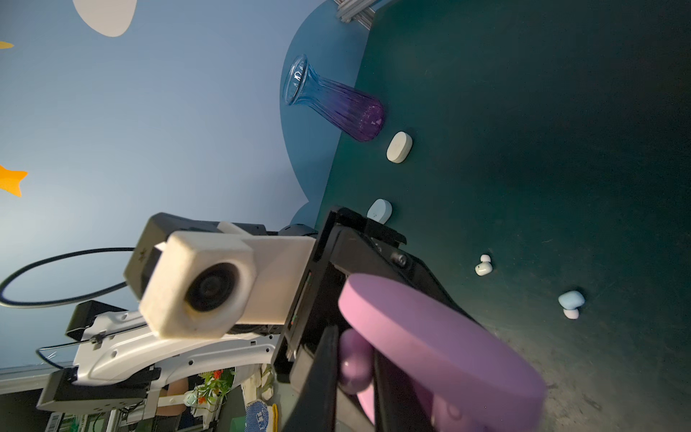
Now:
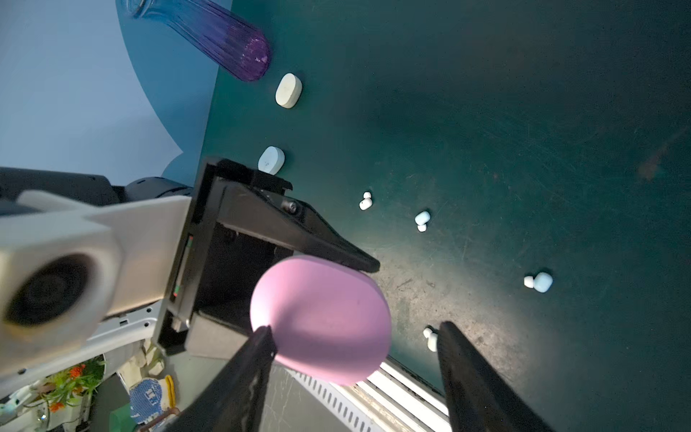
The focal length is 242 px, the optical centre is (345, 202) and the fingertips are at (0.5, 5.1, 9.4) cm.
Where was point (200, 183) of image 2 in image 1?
[323, 227]
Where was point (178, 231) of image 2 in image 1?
[302, 267]
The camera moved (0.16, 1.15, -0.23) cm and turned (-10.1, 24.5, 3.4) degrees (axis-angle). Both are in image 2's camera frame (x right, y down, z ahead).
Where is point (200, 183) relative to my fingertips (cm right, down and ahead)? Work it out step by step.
Match in image 1: (323, 227)
Lens distortion: small, but non-square pixels can throw off triangulation
Depth ~ 13.7 cm
Right of the camera = (x - centre x) * depth / focal length = (200 - 345) * 13.7 / 242 = -8.2 cm
Down from the camera = (y - centre y) * depth / focal length = (183 - 202) * 13.7 / 242 = -1.1 cm
Offset = (right, down, depth) - fingertips = (-8.2, -1.1, 13.7) - (0.5, 5.1, 9.4) = (-8.7, -6.2, 4.3) cm
Between the fingers? no
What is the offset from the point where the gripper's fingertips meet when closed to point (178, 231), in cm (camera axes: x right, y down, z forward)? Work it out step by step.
Match in image 1: (302, 267)
Lens distortion: small, but non-square pixels can throw off triangulation
Depth ~ 13.2 cm
Right of the camera = (x - centre x) * depth / focal length = (178 - 345) * 13.2 / 242 = -9.1 cm
Down from the camera = (y - centre y) * depth / focal length = (231 - 202) * 13.2 / 242 = 1.6 cm
Offset = (right, down, depth) - fingertips = (-9.1, 1.6, 13.2) - (0.5, 5.1, 9.4) = (-9.6, -3.5, 3.8) cm
Between the fingers? no
